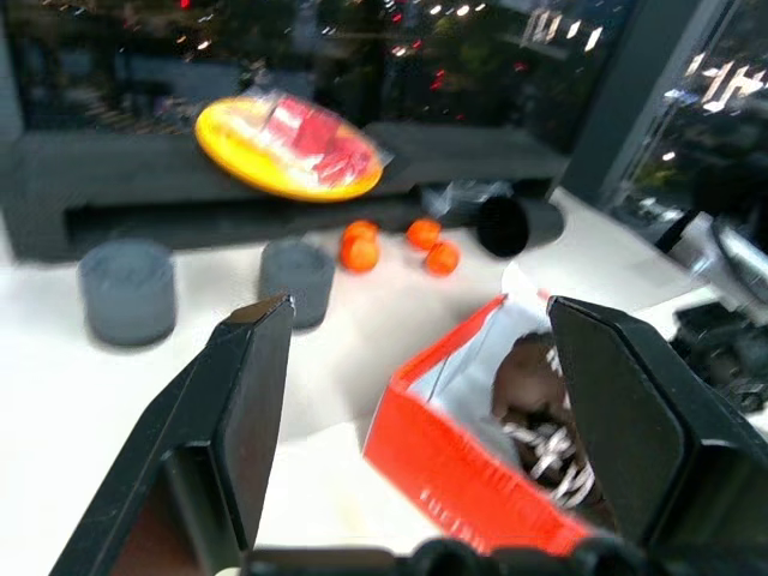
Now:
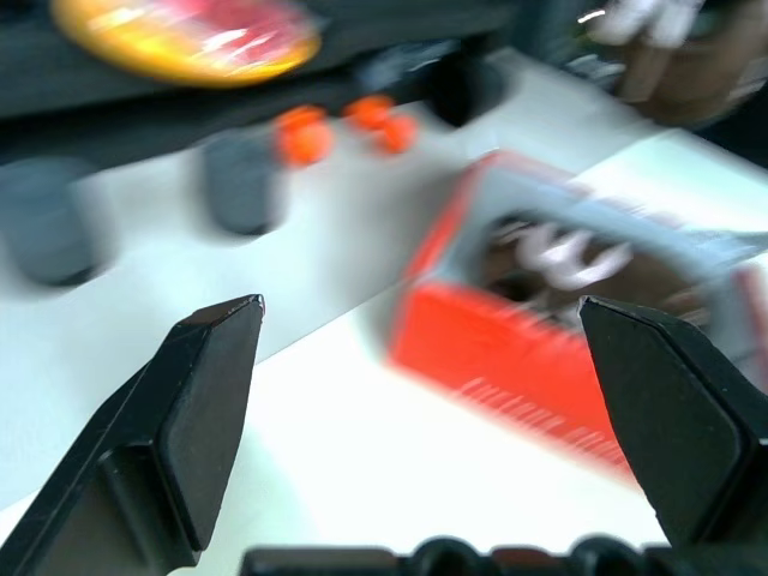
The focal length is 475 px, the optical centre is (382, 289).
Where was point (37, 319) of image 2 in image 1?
[100, 371]
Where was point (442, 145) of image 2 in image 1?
[482, 272]
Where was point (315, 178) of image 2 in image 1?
[358, 287]
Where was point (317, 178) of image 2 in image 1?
[360, 287]
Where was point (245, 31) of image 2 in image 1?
[326, 158]
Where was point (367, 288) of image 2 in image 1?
[381, 397]
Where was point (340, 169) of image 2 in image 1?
[384, 282]
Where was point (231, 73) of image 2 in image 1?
[309, 190]
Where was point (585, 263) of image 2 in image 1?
hidden
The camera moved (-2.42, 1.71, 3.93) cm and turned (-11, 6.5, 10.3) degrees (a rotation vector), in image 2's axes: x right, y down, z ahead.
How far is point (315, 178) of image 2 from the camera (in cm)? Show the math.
Same point in image 1: (358, 287)
Lens distortion: small
Without the rotation = (358, 287) rotated by (11, -6.5, -10.3) degrees = (294, 204)
Parallax in y = 204 - 178 = 26 px
Pixels from centre = 204 - 289 = -85 px
Depth = (focal length × move down - pixels from centre × move ahead) / parallax = (475 × 1.71 - (-85) × 3.93) / 26 = (812.25 - (-334.05)) / 26 = 1146.3 / 26 = 44.1 cm
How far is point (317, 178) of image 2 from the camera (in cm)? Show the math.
Same point in image 1: (360, 287)
Lens distortion: small
Without the rotation = (360, 287) rotated by (11, -6.5, -10.3) degrees = (296, 204)
Parallax in y = 204 - 178 = 26 px
Pixels from centre = 204 - 289 = -85 px
Depth = (focal length × move down - pixels from centre × move ahead) / parallax = (475 × 1.71 - (-85) × 3.93) / 26 = (812.25 - (-334.05)) / 26 = 1146.3 / 26 = 44.1 cm
